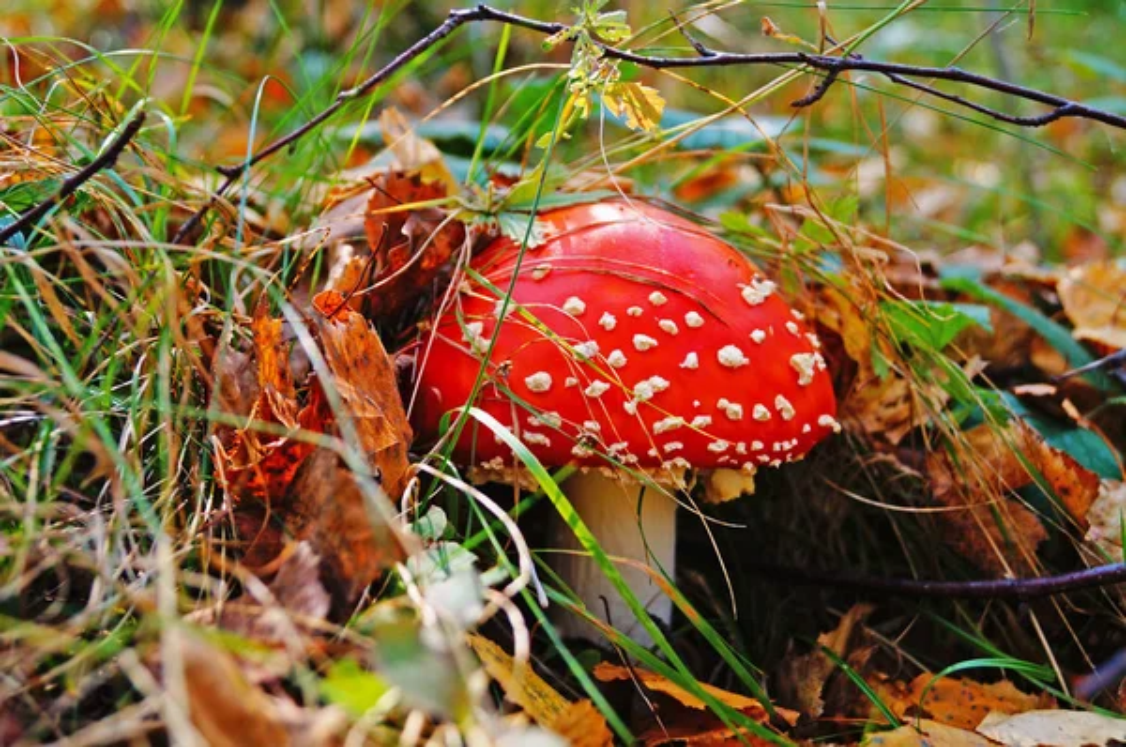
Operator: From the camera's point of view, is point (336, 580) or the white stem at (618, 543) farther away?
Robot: Looks like the white stem at (618, 543).
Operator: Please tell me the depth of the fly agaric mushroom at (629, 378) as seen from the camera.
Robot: Somewhere near 32.6 centimeters.
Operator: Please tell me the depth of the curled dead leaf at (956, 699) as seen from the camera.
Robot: Estimated at 35.1 centimeters.
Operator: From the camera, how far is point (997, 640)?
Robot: It's about 37.8 centimeters away.
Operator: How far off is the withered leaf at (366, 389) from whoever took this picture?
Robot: I'd say 31.6 centimeters.
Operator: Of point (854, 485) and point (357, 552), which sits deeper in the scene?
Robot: point (854, 485)
